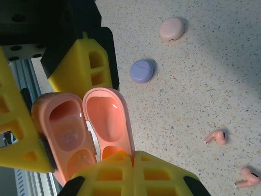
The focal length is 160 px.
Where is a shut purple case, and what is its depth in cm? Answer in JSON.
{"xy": [141, 71], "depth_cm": 31.3}
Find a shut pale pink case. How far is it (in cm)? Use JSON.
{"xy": [172, 28], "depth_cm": 31.0}
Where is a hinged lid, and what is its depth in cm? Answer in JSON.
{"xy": [107, 118], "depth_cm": 8.8}
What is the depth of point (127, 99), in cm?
33.4
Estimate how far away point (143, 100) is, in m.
0.317
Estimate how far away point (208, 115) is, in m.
0.257
